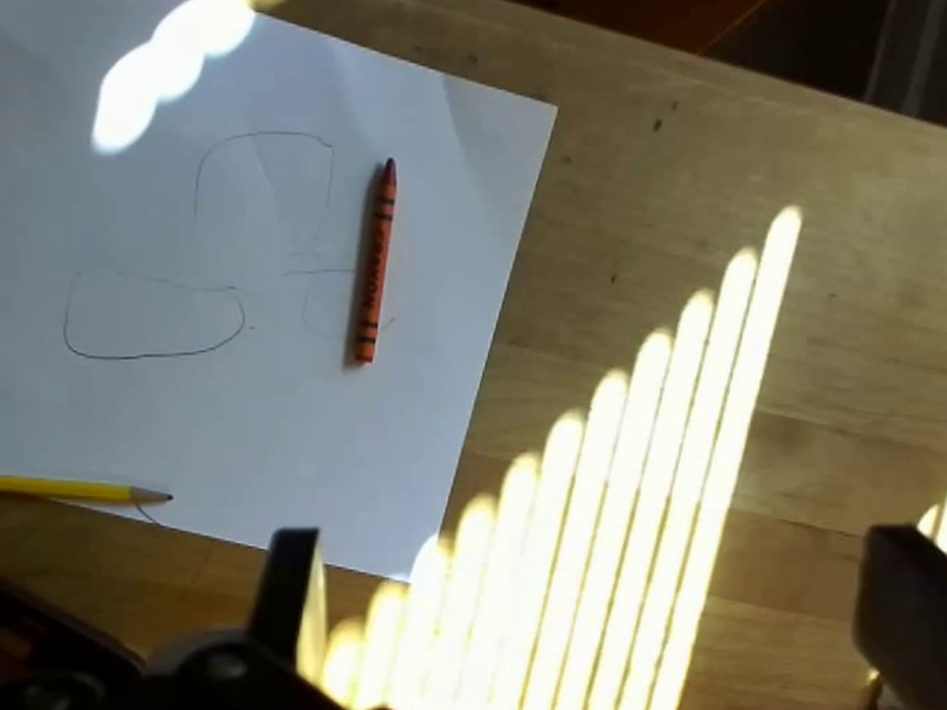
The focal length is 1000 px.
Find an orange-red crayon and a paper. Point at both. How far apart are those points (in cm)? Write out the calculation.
Orange-red crayon: pixel (384, 188), depth ~ 42.6 cm
Paper: pixel (80, 263), depth ~ 41.5 cm
Gap across the image ~ 13.0 cm
Depth gap = 42.6 - 41.5 = 1.1 cm
Distance = sqrt(gap across the image**2 + depth gap**2) = sqrt(13.0**2 + 1.1**2) = 13.0 cm
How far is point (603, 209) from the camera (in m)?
0.45
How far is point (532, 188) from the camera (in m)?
0.44
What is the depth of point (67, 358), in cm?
41.8
